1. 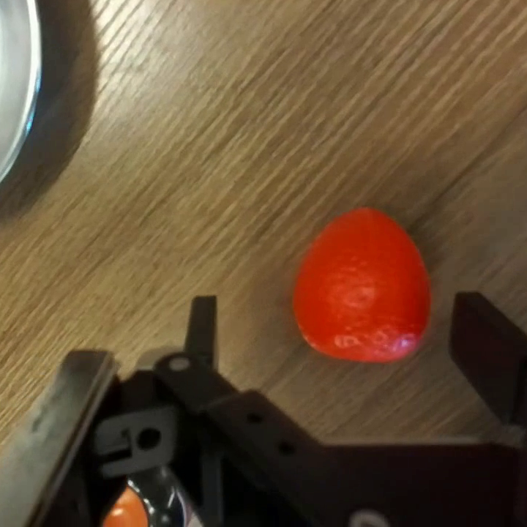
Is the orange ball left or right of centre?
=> Right.
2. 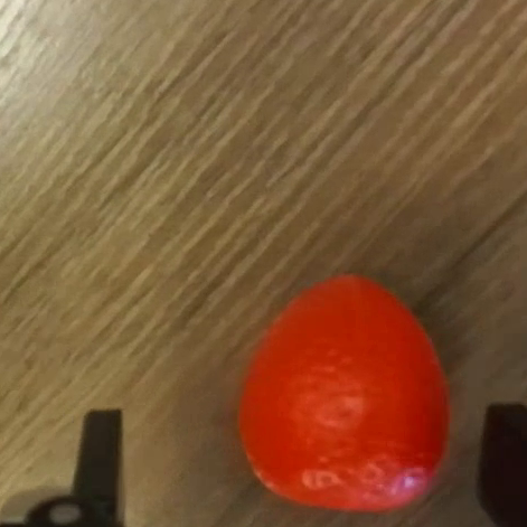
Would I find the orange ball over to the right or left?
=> Right.
